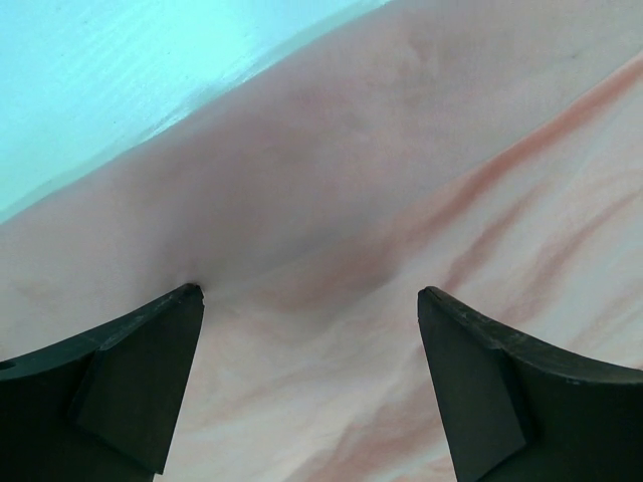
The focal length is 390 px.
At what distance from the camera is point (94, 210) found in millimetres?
153

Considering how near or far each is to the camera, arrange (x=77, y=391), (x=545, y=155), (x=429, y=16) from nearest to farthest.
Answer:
(x=77, y=391)
(x=429, y=16)
(x=545, y=155)

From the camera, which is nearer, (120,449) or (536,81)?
(120,449)

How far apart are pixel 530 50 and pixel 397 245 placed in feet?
0.27

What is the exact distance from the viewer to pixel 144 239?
159 mm

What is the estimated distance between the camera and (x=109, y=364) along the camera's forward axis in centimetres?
8.5

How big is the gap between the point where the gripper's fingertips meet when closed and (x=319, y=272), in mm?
19

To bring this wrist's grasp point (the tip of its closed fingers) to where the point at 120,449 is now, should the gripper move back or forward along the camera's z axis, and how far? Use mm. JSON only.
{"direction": "back", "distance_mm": 60}

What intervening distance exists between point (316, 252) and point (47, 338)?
0.13 metres

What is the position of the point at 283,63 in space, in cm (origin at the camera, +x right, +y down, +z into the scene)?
(-1.4, -6.2, 13.2)

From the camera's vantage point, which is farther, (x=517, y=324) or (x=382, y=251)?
(x=517, y=324)

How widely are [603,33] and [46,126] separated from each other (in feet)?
0.64

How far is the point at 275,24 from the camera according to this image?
127 millimetres

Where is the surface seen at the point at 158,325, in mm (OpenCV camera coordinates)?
(-47, 22, 110)

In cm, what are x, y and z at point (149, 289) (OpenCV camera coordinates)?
(-7.6, 1.9, 17.0)

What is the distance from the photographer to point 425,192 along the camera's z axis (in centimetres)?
15.2

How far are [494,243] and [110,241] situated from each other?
15.9 cm

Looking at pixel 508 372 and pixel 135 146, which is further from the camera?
pixel 135 146

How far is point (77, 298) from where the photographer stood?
0.17m

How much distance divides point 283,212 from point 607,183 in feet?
0.42

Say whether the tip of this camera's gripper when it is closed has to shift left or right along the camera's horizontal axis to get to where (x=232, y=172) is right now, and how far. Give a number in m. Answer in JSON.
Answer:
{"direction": "left", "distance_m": 0.029}

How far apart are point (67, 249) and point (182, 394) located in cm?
8.2

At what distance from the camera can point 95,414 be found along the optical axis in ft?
0.26

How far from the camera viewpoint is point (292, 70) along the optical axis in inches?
5.22

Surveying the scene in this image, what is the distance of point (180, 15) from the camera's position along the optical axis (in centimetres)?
12.5

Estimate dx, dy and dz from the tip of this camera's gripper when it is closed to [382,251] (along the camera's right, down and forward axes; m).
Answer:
(0.030, -0.014, 0.014)

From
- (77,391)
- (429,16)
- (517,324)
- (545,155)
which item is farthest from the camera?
(517,324)
